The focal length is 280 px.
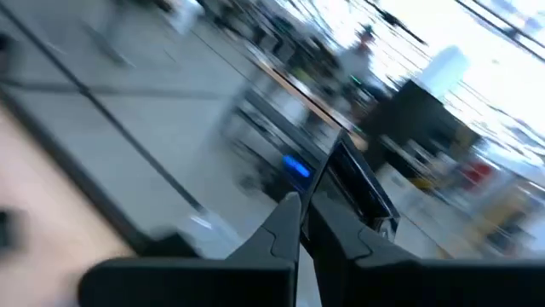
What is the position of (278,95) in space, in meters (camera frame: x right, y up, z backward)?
(0.045, 0.678, -3.102)

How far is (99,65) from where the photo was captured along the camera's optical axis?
2.351m

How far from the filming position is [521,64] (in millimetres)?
3057

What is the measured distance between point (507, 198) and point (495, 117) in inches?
37.82

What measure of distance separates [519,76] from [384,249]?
417.3 centimetres

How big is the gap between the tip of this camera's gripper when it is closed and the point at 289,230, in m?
0.038

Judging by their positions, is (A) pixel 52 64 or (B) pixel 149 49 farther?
(B) pixel 149 49

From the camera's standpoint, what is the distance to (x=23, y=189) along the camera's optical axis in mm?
357

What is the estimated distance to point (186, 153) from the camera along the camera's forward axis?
85.76 inches

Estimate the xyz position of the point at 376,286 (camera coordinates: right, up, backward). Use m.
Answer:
(0.018, -0.023, -0.048)

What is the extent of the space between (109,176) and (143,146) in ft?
1.386

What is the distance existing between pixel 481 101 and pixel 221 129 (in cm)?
302.5

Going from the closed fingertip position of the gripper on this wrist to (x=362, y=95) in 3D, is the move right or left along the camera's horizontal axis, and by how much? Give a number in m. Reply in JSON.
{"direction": "right", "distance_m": 1.040}

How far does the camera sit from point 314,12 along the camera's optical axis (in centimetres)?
359.3

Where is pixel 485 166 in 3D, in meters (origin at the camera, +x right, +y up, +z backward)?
(2.516, -0.132, -3.241)

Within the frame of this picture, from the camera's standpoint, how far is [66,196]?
1.269 ft

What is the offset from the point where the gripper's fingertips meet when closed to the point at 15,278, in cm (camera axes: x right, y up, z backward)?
(-28.3, -11.1, -17.9)

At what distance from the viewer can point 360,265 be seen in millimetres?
56

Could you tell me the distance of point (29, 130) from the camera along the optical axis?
427 mm

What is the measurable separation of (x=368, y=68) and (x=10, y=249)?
365.8 centimetres

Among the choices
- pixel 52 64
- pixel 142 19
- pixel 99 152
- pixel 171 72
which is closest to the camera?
pixel 99 152

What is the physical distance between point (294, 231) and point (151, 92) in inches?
110.58

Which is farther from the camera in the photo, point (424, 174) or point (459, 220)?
point (459, 220)

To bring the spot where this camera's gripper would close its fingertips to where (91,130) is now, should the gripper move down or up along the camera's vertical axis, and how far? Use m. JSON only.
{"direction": "up", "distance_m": 0.173}

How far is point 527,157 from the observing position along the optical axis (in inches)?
122.51

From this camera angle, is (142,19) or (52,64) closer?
(52,64)

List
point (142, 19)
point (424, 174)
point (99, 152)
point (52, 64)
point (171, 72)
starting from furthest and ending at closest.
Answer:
point (142, 19)
point (171, 72)
point (424, 174)
point (52, 64)
point (99, 152)
